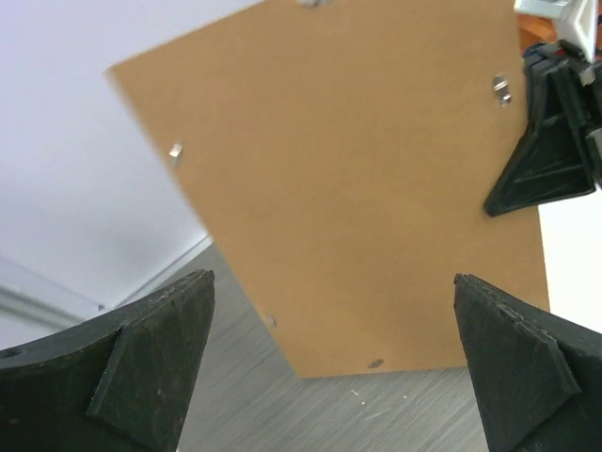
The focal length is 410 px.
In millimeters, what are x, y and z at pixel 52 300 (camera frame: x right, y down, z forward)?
(-390, 118, 673)

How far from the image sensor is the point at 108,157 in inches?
23.37

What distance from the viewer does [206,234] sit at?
0.78 meters

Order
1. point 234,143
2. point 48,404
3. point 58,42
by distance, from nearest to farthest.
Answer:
point 48,404 → point 234,143 → point 58,42

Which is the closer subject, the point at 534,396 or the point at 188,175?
the point at 534,396

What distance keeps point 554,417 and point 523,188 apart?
10.45 inches

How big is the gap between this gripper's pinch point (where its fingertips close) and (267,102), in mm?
206

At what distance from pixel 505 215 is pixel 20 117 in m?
0.55

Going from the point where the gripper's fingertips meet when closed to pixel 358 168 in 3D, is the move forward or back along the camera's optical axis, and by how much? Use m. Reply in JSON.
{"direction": "forward", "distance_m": 0.183}

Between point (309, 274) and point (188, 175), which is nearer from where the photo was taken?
point (188, 175)

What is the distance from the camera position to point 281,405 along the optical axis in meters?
0.57

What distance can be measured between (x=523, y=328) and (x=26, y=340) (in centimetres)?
72.2

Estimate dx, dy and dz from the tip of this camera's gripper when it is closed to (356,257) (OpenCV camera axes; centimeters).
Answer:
(4.3, 1.1, 23.9)

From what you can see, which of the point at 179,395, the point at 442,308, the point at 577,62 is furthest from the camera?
the point at 442,308

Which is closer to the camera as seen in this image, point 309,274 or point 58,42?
point 309,274

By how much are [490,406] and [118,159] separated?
1.975ft

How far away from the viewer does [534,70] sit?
25.8cm

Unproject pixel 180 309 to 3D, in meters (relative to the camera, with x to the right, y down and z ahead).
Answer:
(-0.034, 0.024, 0.120)

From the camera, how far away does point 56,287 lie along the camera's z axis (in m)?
0.68

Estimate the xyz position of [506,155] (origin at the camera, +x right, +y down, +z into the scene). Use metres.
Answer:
(0.158, -0.054, 0.298)

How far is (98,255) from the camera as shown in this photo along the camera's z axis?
686 mm

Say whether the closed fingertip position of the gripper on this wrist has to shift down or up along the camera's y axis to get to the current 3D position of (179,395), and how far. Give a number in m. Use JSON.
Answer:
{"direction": "down", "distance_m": 0.030}

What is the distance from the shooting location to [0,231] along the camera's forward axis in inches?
22.82

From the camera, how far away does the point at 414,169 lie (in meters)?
0.32

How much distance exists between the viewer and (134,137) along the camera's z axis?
1.947 feet

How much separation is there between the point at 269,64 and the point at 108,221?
1.514 ft

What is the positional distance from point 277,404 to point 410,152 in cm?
41.8
